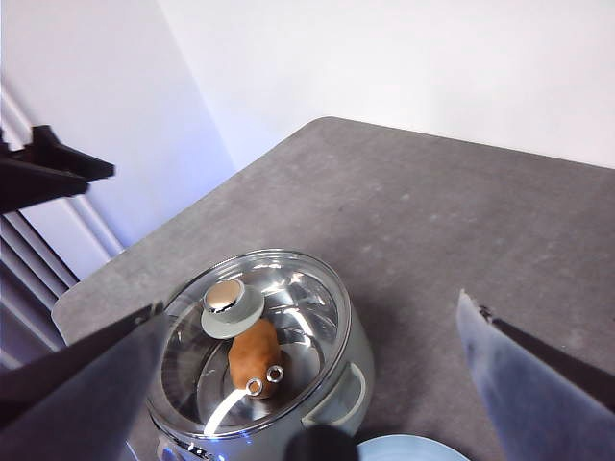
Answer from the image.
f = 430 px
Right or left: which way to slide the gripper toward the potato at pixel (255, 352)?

left

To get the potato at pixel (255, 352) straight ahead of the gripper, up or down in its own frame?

down

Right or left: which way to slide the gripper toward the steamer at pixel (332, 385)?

right

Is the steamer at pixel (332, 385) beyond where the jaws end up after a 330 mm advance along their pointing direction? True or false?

false

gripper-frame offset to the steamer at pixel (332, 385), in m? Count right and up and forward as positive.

[0.017, -0.215, 0.215]

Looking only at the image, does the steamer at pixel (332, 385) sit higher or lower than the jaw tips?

lower

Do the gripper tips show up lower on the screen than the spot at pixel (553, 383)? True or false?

false

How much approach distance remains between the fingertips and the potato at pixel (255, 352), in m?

0.287

